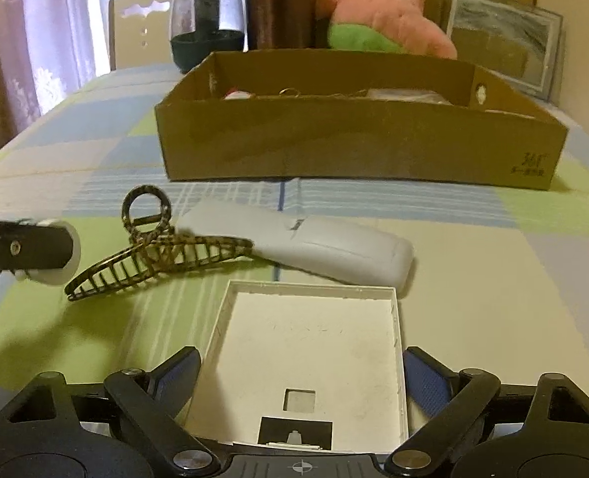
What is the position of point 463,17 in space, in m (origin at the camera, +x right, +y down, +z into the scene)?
(0.291, -0.394, 0.521)

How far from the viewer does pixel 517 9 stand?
0.470 m

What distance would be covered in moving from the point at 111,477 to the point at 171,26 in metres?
0.635

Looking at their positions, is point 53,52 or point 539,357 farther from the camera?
point 53,52

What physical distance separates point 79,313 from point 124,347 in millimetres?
40

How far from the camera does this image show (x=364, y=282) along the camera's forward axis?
192mm

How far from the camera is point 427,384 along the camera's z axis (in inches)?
4.12

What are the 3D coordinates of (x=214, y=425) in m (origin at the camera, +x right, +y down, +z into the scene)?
(-0.029, 0.066, 0.120)

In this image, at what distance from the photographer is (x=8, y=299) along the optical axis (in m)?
0.184

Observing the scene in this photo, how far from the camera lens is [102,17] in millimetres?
1199

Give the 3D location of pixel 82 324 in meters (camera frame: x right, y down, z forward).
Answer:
(-0.114, 0.044, 0.173)

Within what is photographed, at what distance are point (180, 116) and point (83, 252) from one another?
116 mm

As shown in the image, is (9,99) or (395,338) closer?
(395,338)

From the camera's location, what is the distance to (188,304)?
18.7cm

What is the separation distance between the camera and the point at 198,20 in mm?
511

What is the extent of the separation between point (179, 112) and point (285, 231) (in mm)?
122

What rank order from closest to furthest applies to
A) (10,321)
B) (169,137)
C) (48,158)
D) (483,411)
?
(483,411)
(10,321)
(169,137)
(48,158)

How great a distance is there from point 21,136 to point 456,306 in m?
0.539

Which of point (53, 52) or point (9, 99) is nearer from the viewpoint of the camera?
point (53, 52)

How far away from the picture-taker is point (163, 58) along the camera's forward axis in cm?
112.0

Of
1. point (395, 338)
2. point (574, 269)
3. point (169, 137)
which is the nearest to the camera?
point (395, 338)

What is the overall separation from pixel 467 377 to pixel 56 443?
0.321 feet

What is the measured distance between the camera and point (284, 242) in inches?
8.08
